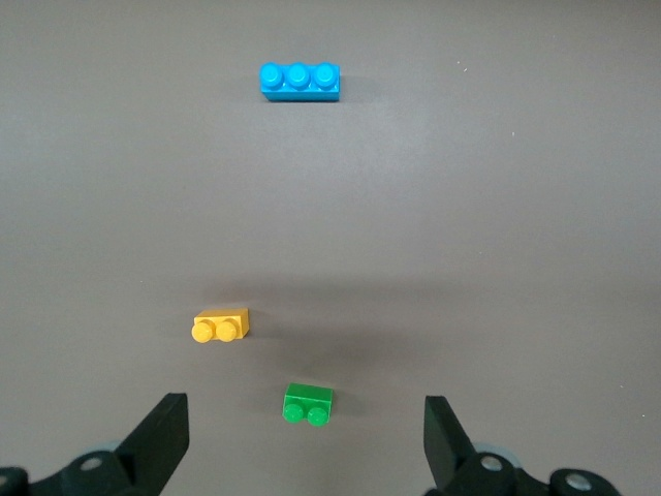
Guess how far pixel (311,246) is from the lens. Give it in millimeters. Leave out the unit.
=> 540
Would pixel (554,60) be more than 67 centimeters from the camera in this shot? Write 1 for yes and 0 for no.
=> 0
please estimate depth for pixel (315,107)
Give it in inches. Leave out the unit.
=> 20.3
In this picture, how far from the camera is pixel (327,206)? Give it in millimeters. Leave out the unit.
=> 532
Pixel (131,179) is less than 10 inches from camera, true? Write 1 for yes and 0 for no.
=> 0
